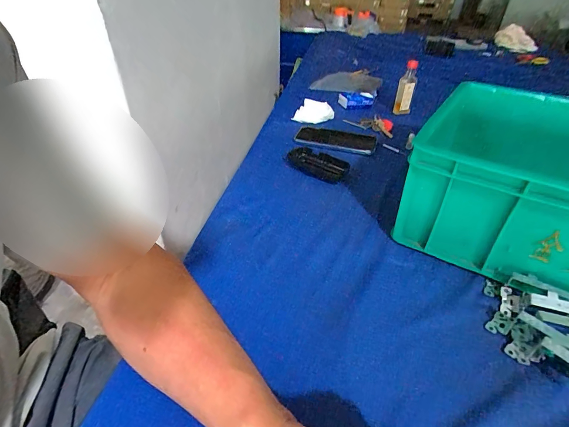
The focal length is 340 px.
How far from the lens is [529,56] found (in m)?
1.33

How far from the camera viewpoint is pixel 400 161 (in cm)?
63.2

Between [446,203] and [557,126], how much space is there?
1.007 feet

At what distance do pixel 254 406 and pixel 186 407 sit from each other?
6.8 centimetres

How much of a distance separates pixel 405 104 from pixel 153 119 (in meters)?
0.83

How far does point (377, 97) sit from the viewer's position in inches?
33.13

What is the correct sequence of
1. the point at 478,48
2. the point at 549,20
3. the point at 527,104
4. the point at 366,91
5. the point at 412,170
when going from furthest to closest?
1. the point at 549,20
2. the point at 478,48
3. the point at 366,91
4. the point at 527,104
5. the point at 412,170

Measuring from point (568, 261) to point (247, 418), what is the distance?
1.166 feet

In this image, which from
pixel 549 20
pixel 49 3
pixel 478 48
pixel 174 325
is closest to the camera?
pixel 174 325

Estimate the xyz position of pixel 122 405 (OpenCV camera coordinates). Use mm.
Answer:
(-141, 168, 294)

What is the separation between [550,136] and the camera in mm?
547

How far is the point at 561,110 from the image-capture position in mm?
513

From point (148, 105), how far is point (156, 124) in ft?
0.22

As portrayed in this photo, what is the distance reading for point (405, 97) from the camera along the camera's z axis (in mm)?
829

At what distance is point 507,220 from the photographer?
36.4 cm

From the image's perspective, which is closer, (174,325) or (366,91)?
(174,325)

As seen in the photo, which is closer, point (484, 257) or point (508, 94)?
point (484, 257)

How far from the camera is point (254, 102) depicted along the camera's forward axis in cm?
136.8

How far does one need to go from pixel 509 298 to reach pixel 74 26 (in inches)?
31.62

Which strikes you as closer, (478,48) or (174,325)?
(174,325)

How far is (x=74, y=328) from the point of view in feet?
1.47

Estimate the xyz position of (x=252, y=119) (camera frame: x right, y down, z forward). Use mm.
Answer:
(-123, -359, 1293)

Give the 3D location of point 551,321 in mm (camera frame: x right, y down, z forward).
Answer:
(264, 107, 334)
